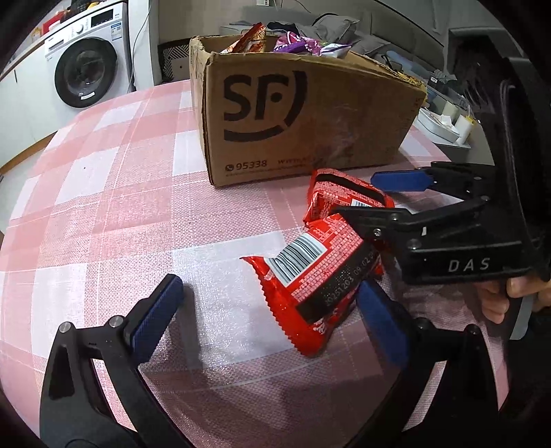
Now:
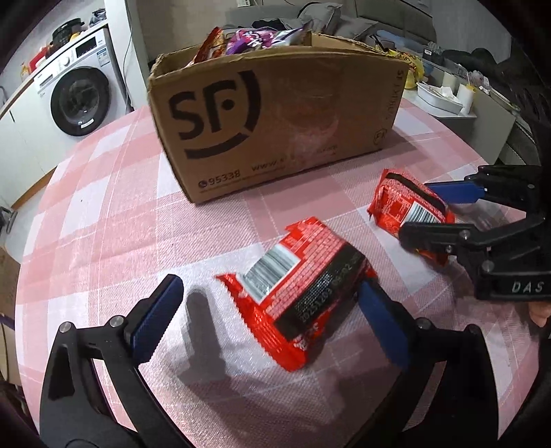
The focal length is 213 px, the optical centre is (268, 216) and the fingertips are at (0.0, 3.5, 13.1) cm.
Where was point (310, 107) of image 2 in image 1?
[341, 116]
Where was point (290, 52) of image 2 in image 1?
[337, 64]
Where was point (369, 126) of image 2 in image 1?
[382, 143]
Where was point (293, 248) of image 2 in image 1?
[321, 238]
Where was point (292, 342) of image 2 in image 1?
[312, 325]
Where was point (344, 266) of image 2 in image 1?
[363, 259]
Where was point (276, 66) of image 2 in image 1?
[323, 73]
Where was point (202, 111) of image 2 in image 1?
[252, 98]
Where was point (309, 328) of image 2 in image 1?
[329, 312]
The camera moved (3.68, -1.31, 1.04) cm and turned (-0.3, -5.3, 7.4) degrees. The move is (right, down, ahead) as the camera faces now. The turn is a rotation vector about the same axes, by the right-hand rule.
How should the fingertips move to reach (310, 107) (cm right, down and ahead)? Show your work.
Match in image 1: (341, 116)
Lens distortion: too large to triangulate
Depth by eye ~ 15.8 cm
Right of the camera ~ 3.5 cm
Down from the camera ~ -9.0 cm
Offset = (right, down, depth) - fingertips = (3.5, -9.0, 15.8) - (0.0, 3.5, 13.1) = (3.5, -12.5, 2.7) cm
Is that point where the fingertips would close? no
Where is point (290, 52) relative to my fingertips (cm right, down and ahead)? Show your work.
Match in image 1: (337, 64)
Lens distortion: too large to triangulate
Depth by eye ~ 11.6 cm
Right of the camera ~ 1.5 cm
Down from the camera ~ -11.5 cm
Offset = (right, down, depth) - fingertips = (1.5, -11.5, 11.6) - (0.0, 3.5, 13.1) = (1.5, -15.0, -1.5) cm
Is that point where the fingertips would close? no
